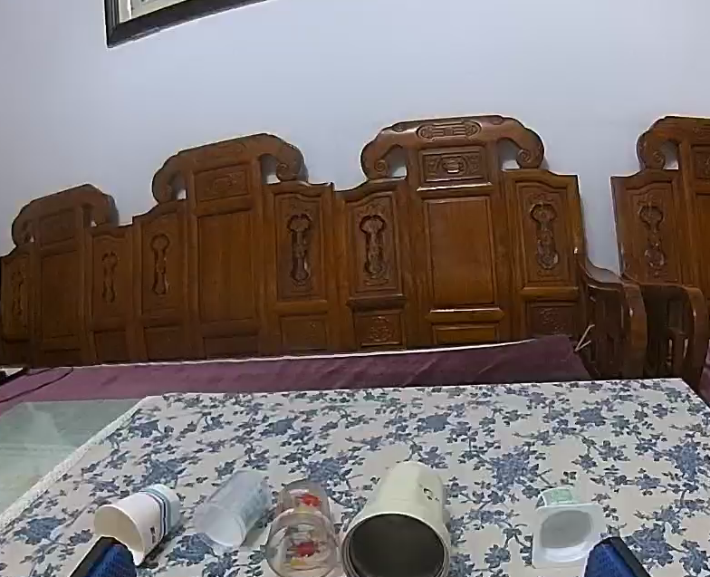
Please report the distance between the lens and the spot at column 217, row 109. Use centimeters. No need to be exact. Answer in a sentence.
From the lens, the spot at column 217, row 109 is about 174 cm away.
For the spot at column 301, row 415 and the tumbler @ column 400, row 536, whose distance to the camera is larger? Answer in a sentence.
Of the spot at column 301, row 415 and the tumbler @ column 400, row 536, the one farther from the camera is the spot at column 301, row 415.
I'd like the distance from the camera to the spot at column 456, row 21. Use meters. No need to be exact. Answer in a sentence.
Looking through the camera, the spot at column 456, row 21 is about 1.54 m away.
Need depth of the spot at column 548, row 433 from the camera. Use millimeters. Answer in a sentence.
Seen from the camera, the spot at column 548, row 433 lies at a depth of 704 mm.
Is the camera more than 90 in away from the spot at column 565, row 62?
No.
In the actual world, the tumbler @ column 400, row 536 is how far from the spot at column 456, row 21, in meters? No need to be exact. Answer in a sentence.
In the real scene, the tumbler @ column 400, row 536 and the spot at column 456, row 21 are separated by 1.53 m, point to point.
